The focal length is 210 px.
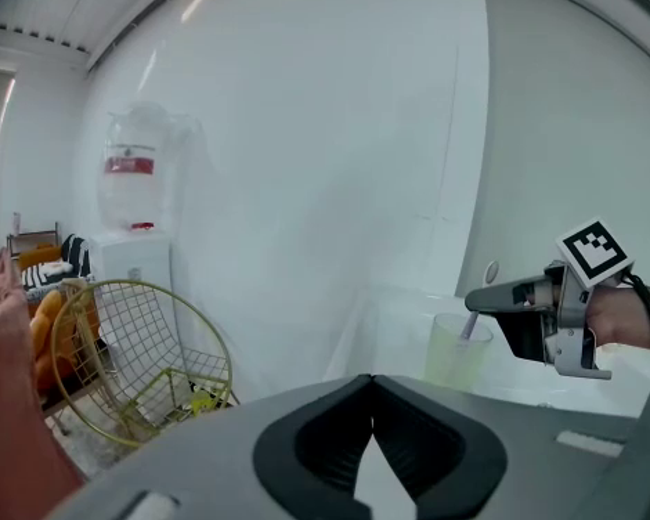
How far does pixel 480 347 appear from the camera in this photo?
190 mm

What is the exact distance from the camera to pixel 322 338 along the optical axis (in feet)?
2.083

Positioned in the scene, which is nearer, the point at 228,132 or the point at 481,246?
the point at 481,246

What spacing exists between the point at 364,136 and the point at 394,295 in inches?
17.10

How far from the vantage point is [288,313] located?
0.665 metres

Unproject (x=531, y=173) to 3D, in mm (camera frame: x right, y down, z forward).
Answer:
(658, -310, 457)

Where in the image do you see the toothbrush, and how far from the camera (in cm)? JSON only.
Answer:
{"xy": [469, 328], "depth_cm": 21.9}

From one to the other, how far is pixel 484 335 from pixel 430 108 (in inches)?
21.94

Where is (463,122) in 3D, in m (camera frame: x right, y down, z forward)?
(0.336, -0.368, 0.411)

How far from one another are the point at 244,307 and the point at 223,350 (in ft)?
0.718

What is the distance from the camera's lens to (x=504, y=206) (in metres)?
0.509

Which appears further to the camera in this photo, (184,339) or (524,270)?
(184,339)

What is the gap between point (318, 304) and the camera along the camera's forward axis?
621mm

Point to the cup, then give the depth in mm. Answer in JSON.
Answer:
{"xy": [454, 354], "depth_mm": 198}

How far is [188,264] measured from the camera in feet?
2.648

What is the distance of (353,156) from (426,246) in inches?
12.11

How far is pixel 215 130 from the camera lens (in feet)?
2.267

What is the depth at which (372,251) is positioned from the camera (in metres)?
0.541

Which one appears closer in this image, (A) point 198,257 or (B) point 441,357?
(B) point 441,357
